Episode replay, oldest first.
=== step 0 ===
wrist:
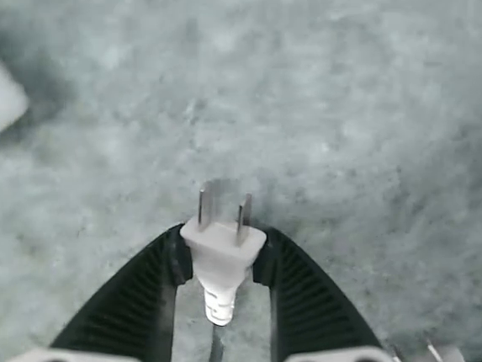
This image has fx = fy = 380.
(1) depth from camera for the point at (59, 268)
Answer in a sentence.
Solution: Measured from the camera, the point at (59, 268) is 132mm away.
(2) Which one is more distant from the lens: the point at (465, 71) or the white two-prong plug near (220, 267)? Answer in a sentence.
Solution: Comparing the white two-prong plug near (220, 267) and the point at (465, 71), the more distant object is the white two-prong plug near (220, 267).
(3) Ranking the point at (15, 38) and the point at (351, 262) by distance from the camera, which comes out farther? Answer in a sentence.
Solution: Given the point at (15, 38) and the point at (351, 262), the farther one from the lens is the point at (351, 262).
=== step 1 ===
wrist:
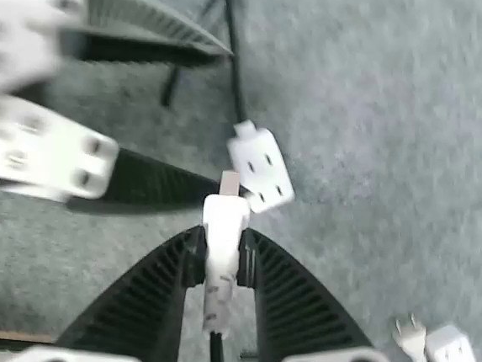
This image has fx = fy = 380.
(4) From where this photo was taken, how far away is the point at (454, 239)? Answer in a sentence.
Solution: From the viewpoint of this photo, the point at (454, 239) is 286mm away.
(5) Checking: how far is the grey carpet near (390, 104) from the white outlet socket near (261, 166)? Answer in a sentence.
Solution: distance from the grey carpet near (390, 104) to the white outlet socket near (261, 166) is roughly 101mm
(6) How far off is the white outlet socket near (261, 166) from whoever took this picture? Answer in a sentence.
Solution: The distance between the lens and the white outlet socket near (261, 166) is 236mm.
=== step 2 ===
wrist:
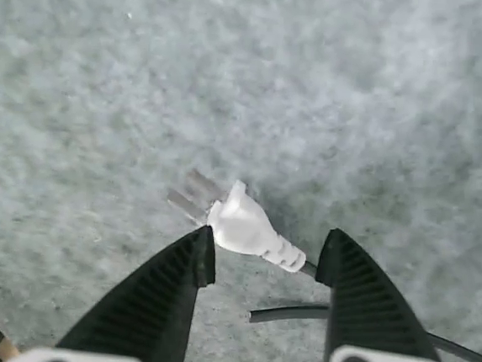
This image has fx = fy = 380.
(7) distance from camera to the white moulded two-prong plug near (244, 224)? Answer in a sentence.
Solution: The white moulded two-prong plug near (244, 224) has a depth from the camera of 124mm.
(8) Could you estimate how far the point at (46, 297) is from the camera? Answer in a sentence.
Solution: Along the camera's viewing axis, the point at (46, 297) is 168mm out.
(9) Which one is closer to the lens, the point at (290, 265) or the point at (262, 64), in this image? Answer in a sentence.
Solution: Measured from the camera, the closer of the point at (290, 265) and the point at (262, 64) is the point at (262, 64).
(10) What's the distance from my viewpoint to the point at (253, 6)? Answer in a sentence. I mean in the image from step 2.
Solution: The camera sees the point at (253, 6) at a depth of 108mm.
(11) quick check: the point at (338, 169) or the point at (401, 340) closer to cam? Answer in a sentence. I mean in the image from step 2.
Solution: The point at (338, 169) and the point at (401, 340) differ in depth, and the closer of them is the point at (401, 340).
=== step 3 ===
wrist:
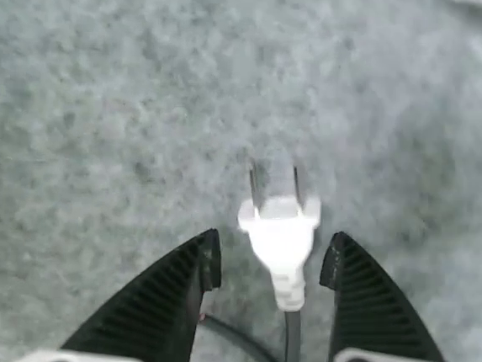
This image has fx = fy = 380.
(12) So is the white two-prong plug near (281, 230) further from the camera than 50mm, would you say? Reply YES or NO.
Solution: YES
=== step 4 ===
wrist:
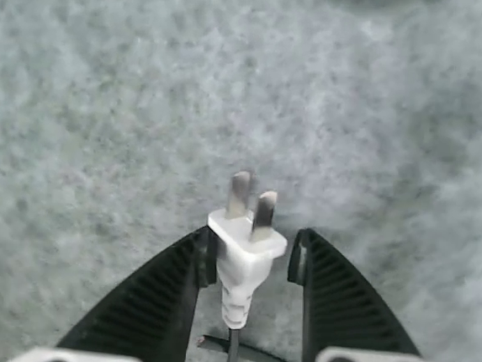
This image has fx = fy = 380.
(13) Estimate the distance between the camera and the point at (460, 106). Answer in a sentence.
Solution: From where the picture was taken, the point at (460, 106) is about 109mm away.
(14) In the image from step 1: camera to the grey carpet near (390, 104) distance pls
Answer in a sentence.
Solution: The grey carpet near (390, 104) appears at a camera distance of 256mm.
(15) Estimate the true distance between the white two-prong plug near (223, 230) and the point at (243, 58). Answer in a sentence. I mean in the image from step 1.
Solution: Taking depth into account, the white two-prong plug near (223, 230) and the point at (243, 58) are 147mm apart.
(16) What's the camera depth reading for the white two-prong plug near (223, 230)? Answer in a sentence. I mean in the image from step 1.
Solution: From where the picture was taken, the white two-prong plug near (223, 230) is about 124mm away.
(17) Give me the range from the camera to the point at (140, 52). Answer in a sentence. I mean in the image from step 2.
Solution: The z-distance from the camera to the point at (140, 52) is 117mm.
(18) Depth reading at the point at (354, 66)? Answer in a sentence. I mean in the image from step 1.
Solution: Looking through the camera, the point at (354, 66) is about 248mm away.
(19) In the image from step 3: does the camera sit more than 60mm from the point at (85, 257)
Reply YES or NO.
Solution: YES
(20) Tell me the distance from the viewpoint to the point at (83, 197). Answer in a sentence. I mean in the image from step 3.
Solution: The point at (83, 197) appears at a camera distance of 129mm.
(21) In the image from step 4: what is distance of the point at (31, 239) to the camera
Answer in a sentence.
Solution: The point at (31, 239) lies at roughly 128mm from the camera.
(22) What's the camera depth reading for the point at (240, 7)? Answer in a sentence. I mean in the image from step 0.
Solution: The point at (240, 7) sits 91mm from the camera.
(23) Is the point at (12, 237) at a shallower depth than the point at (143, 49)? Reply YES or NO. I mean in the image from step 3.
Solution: NO
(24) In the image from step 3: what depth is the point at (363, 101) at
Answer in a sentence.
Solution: The picture puts the point at (363, 101) at a depth of 109mm.
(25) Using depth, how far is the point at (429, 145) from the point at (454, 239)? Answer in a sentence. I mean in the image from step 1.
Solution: In the real scene, the point at (429, 145) and the point at (454, 239) are separated by 78mm, point to point.
